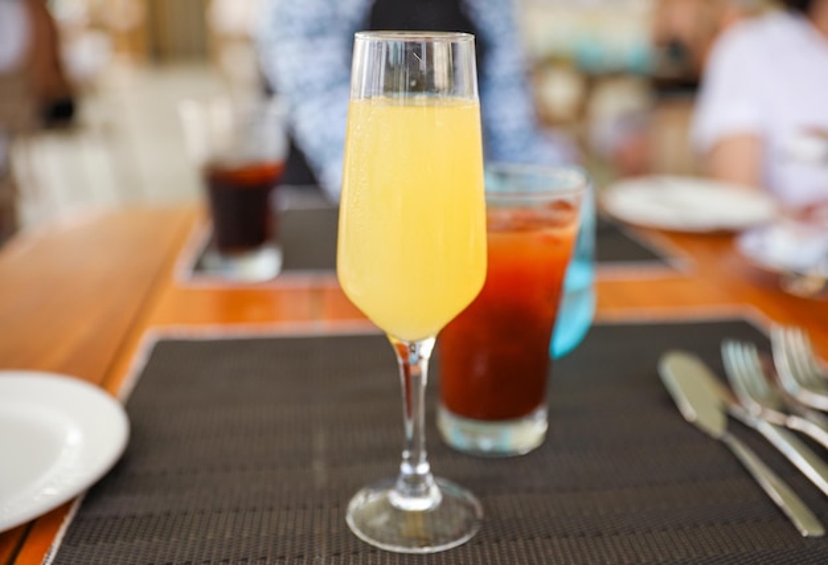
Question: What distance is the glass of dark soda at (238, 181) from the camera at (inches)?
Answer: Depth: 34.9 inches.

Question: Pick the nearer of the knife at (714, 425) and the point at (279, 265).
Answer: The knife at (714, 425), it seems.

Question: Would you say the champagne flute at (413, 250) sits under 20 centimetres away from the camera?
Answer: nope

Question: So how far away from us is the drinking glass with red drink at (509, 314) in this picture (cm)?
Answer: Its depth is about 64.9 centimetres.

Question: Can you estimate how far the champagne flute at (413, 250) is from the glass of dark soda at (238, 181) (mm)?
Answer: Estimated: 337 millimetres.

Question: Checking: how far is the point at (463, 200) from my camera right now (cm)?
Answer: 58.2 centimetres.

